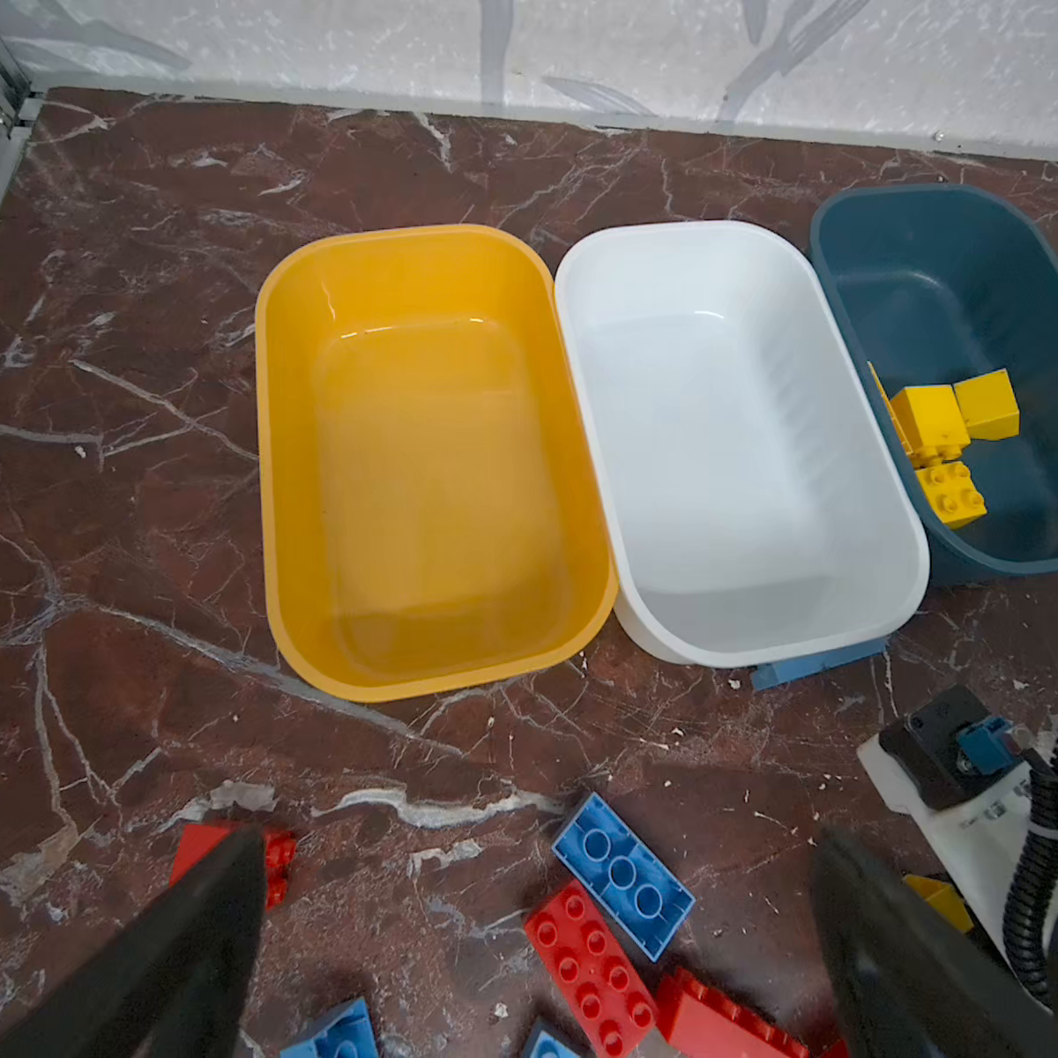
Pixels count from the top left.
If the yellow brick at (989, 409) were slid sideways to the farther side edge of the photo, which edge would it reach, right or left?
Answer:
Left
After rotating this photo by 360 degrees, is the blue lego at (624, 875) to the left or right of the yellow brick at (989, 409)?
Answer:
Left
